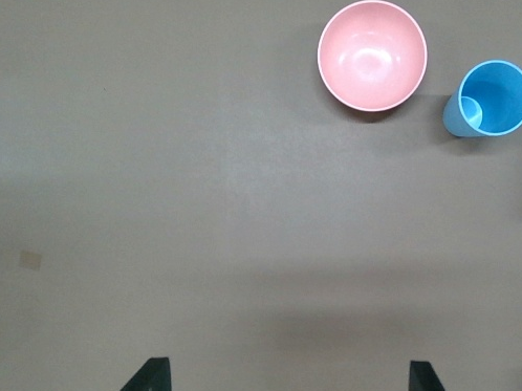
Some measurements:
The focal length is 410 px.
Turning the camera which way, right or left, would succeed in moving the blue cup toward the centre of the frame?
right
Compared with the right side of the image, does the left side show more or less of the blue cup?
less
